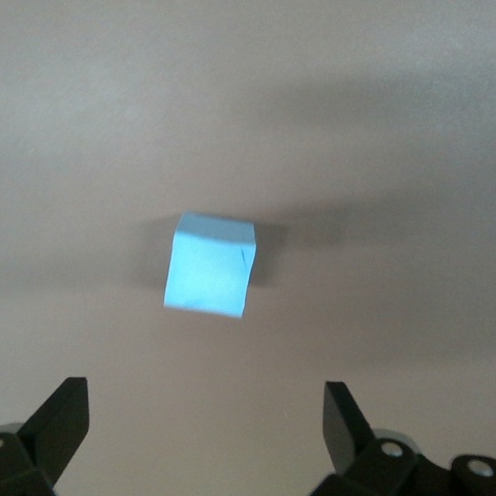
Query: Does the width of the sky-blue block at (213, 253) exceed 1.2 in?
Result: Yes.
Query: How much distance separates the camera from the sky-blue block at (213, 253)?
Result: That's 29.7 cm.
